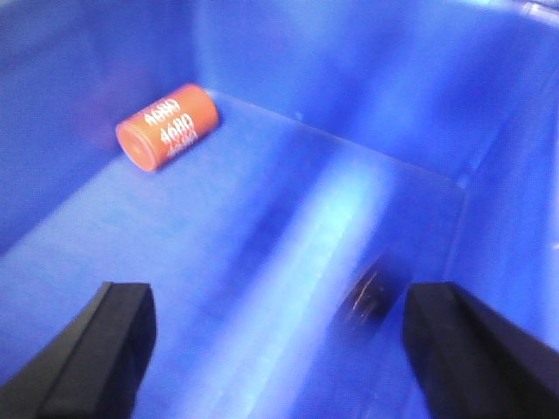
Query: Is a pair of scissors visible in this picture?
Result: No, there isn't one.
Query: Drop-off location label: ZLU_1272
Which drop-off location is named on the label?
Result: ZLU_1272
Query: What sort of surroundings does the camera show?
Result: The inside of a blue bin
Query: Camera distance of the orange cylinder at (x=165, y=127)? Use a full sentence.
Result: The distance between the lens and the orange cylinder at (x=165, y=127) is 38.9 centimeters.
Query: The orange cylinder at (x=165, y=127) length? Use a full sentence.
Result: The physical length of the orange cylinder at (x=165, y=127) comes to roughly 8.9 centimeters.
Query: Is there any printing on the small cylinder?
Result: Yes, the small cylinder has printing on it.
